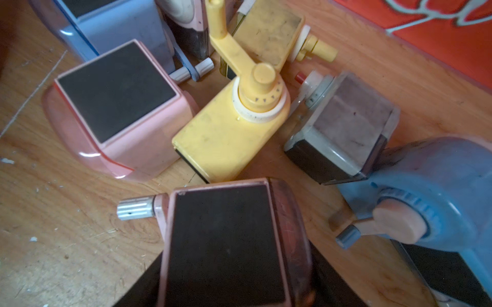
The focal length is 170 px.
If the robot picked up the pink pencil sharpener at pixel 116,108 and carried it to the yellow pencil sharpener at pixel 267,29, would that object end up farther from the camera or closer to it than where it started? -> Farther.
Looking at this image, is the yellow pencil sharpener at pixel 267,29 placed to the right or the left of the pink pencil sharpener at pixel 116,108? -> Right.
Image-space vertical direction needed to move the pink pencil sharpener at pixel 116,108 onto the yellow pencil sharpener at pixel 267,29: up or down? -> Up.
